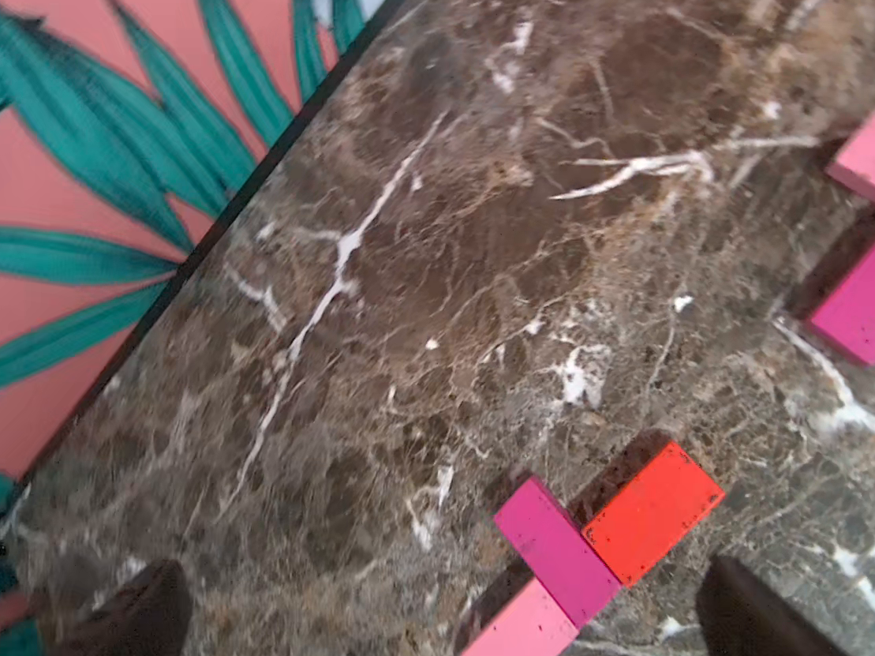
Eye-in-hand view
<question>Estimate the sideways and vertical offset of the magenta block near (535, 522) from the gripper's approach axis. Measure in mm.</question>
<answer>Right by 47 mm, down by 128 mm</answer>
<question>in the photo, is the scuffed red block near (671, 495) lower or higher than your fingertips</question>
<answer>Higher</answer>
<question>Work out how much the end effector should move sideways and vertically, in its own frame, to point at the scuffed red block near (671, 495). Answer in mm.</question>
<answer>Right by 106 mm, down by 102 mm</answer>
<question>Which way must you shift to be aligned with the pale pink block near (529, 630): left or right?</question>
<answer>Right</answer>
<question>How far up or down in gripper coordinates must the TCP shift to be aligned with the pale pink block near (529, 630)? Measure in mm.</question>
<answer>Down by 166 mm</answer>
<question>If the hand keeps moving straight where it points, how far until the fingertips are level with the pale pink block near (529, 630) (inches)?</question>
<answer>~3.8 in</answer>
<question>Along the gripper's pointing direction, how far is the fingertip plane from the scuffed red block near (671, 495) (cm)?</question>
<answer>~11.4 cm</answer>
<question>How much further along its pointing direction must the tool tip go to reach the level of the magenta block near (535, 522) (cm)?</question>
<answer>~12.3 cm</answer>
